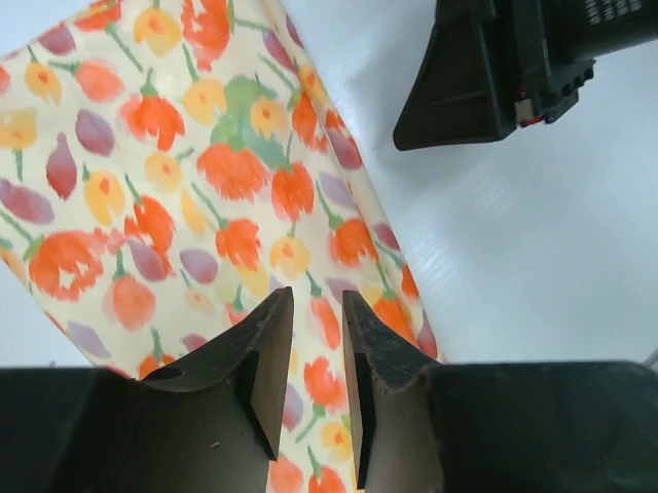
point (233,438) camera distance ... 7 cm
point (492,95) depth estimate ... 18 cm
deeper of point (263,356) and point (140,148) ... point (140,148)
